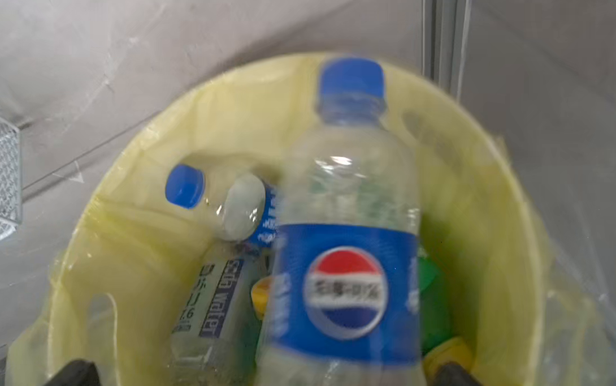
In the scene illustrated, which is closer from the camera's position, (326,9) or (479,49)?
(326,9)

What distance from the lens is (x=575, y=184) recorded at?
418 mm

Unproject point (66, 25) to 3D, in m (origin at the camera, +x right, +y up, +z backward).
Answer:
(-0.204, 0.132, -0.290)

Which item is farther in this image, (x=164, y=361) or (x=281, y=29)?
(x=281, y=29)

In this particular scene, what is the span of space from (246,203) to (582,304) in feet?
0.73

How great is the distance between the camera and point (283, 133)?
0.32m

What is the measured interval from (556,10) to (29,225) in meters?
0.58

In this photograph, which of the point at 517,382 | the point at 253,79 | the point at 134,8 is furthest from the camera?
the point at 134,8

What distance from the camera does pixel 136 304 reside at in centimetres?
27.9

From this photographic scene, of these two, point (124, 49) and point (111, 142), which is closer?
point (124, 49)

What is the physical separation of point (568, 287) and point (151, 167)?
0.26 m

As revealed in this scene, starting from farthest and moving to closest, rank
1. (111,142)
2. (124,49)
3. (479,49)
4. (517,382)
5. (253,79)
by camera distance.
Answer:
(479,49) → (111,142) → (124,49) → (253,79) → (517,382)

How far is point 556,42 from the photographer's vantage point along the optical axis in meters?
0.34

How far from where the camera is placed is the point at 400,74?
0.23 metres

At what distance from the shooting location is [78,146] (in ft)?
1.25

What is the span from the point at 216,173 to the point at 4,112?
0.21 m

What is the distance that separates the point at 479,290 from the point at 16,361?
0.28 m

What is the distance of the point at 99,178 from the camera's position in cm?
42.2

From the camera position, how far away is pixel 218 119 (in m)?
0.29

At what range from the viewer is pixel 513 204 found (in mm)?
185

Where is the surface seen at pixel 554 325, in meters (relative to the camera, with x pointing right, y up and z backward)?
(0.088, -0.044, -0.154)

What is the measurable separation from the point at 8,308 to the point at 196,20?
0.50 metres

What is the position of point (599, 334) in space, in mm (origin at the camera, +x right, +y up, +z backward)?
(103, -46, -154)
